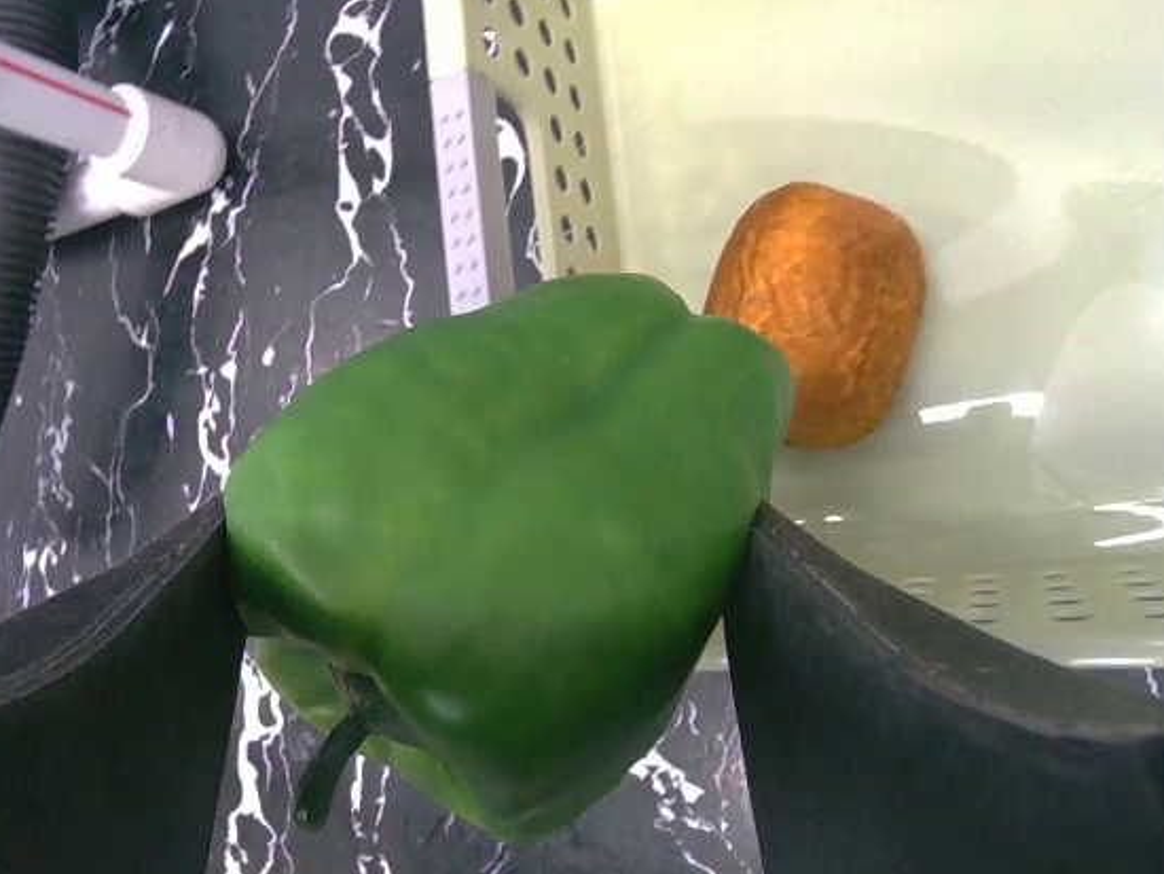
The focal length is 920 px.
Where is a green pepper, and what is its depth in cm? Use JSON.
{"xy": [498, 492], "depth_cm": 11.2}
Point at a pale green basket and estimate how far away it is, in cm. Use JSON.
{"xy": [1040, 56], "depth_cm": 23.5}
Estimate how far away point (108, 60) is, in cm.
41.3
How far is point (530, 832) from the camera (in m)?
0.118
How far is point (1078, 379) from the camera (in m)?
0.228
